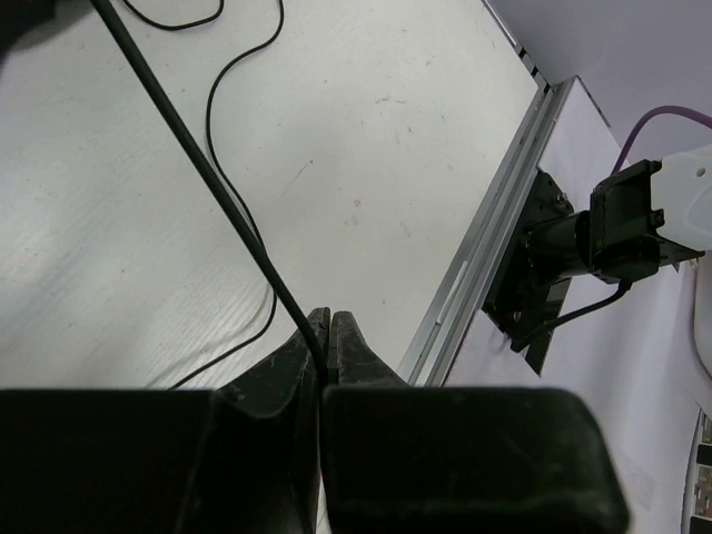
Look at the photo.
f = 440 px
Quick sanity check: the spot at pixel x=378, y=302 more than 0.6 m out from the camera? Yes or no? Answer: No
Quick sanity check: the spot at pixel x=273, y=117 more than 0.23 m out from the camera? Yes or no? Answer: Yes
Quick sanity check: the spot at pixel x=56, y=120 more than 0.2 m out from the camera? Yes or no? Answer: Yes
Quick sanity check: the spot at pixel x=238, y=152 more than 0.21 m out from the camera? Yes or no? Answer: Yes
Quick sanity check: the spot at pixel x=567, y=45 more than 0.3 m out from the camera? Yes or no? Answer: Yes
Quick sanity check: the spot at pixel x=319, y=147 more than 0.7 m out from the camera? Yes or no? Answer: No
